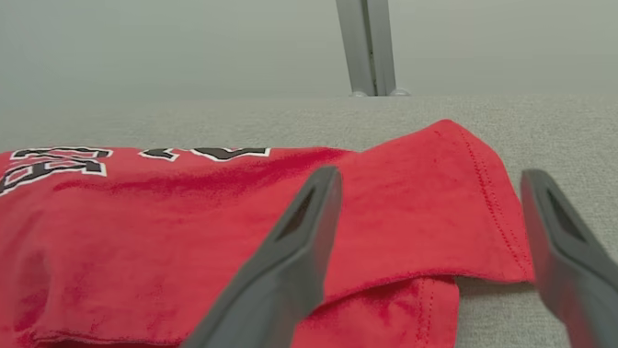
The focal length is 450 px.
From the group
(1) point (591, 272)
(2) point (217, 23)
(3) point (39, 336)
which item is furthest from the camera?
(2) point (217, 23)

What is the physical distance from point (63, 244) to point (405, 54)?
1.876 ft

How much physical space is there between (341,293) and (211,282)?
0.06 metres

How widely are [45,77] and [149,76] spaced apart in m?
0.20

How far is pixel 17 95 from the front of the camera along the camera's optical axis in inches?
37.67

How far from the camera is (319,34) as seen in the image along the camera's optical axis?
0.72 meters

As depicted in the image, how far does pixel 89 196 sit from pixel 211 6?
0.56 m

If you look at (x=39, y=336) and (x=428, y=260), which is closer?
(x=428, y=260)

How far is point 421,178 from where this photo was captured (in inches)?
9.86

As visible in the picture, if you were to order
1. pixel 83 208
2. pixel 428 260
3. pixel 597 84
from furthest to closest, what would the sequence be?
pixel 597 84 > pixel 83 208 > pixel 428 260

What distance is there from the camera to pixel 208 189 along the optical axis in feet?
0.91

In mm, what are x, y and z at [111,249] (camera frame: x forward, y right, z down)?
(238, -90, 34)

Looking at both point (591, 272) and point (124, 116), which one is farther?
point (124, 116)

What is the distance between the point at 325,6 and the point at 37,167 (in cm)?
50.7

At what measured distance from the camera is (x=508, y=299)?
0.21m

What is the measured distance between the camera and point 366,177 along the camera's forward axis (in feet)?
0.85

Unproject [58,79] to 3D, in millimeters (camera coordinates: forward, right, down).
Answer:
(909, -440, -171)

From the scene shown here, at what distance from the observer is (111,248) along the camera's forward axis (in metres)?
0.24

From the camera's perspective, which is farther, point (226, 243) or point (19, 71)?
point (19, 71)

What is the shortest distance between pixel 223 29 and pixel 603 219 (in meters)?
0.66

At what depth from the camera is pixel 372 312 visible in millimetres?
199

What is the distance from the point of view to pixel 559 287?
0.08 metres

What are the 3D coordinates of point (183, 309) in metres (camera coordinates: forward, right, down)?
(0.221, -0.053, 0.060)
